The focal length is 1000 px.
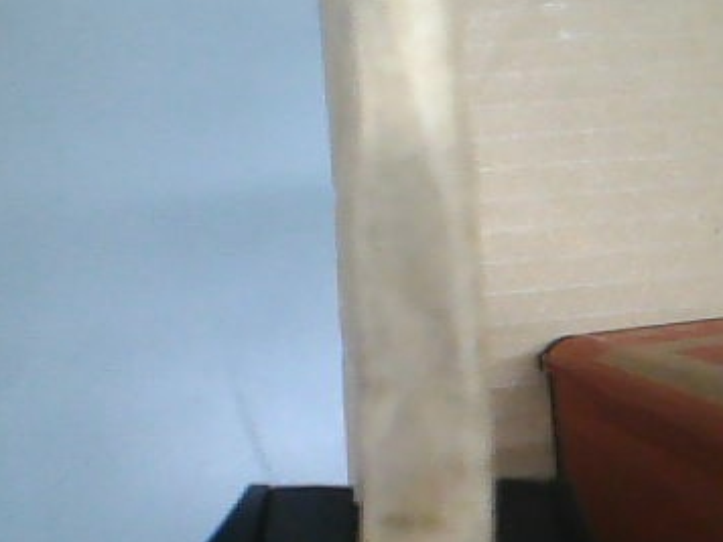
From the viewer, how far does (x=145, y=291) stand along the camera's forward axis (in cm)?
109.6

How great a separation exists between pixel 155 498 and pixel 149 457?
0.043 meters

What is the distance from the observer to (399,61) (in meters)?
0.076

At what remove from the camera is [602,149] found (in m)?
0.259

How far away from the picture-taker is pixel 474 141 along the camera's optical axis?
0.837 ft

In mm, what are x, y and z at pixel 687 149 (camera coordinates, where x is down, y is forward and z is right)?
(-32, 263, 86)

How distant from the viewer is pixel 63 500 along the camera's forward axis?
41.54 inches

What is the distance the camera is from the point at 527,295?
0.838 feet

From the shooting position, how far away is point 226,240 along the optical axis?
1.091 m

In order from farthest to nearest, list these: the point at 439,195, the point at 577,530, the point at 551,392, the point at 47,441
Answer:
the point at 47,441 > the point at 551,392 > the point at 577,530 > the point at 439,195

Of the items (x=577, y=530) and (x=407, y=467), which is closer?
(x=407, y=467)

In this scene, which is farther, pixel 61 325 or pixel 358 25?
pixel 61 325

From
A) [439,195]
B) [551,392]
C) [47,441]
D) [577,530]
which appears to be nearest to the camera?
[439,195]

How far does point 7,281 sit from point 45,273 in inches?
1.60

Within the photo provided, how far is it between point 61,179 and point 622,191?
0.940 meters

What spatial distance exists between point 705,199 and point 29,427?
3.040ft

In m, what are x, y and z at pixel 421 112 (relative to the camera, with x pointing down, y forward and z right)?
(-0.012, 0.077, 0.005)

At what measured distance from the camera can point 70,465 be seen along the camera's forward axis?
3.450 ft

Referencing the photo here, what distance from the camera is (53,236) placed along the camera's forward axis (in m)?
1.105

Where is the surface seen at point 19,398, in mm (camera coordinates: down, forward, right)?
(134, 1066, -358)

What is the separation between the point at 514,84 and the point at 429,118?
0.188 m

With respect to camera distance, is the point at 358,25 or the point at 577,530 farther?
the point at 577,530
